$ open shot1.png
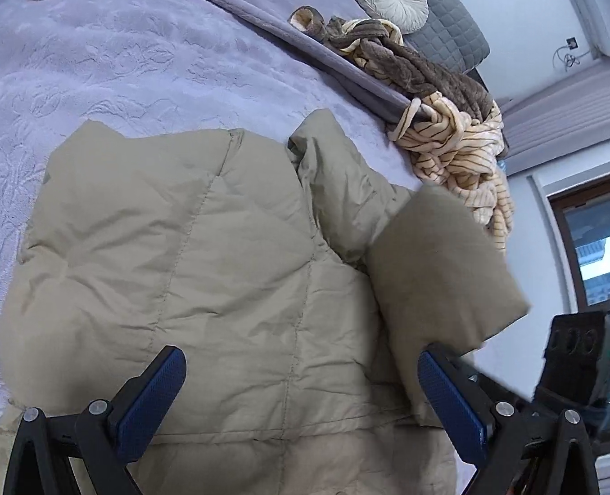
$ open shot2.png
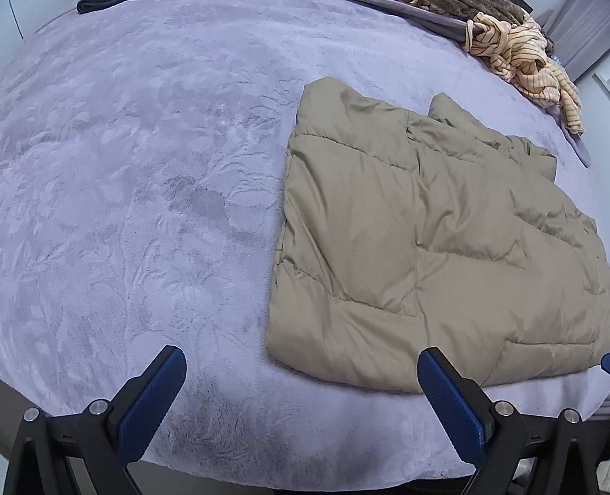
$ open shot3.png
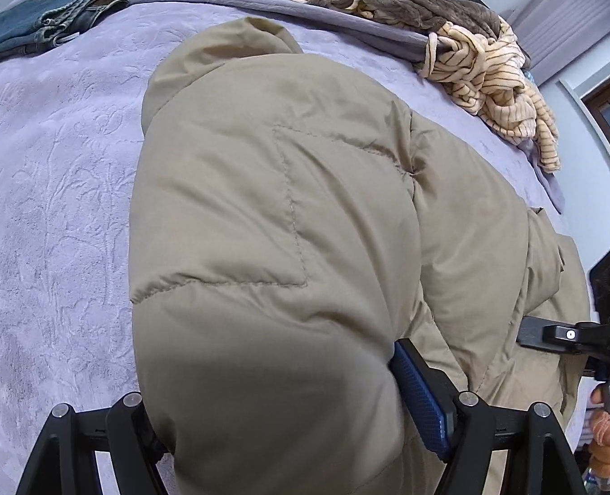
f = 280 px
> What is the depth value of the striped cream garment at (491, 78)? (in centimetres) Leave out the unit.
43.3
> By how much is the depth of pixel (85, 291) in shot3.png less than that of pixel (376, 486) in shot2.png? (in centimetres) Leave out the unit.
4.0
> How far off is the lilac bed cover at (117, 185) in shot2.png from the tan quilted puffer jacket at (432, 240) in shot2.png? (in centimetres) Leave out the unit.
29.2
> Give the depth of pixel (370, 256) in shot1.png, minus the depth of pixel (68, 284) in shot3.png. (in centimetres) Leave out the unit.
13.8
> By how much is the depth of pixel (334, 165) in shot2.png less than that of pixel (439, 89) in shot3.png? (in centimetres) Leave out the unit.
28.7
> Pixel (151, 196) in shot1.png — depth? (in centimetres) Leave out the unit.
14.2
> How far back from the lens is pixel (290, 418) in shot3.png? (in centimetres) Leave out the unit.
6.5
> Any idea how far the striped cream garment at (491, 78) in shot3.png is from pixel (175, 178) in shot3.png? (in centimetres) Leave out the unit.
68.3
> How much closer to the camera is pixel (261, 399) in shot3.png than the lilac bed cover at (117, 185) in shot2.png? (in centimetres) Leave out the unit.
15.3
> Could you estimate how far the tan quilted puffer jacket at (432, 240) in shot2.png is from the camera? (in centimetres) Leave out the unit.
21.6
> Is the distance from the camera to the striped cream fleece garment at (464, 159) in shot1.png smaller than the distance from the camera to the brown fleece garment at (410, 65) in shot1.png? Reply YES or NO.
NO.
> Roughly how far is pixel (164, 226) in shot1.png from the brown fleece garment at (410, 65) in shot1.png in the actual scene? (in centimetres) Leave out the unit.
47.8
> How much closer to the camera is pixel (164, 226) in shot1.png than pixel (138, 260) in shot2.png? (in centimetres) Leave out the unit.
4.9
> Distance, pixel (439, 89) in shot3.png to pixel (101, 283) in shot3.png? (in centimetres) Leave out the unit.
66.9
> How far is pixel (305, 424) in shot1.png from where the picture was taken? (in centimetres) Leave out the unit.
17.7
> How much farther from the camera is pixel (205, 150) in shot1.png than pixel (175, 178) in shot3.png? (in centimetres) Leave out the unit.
10.0
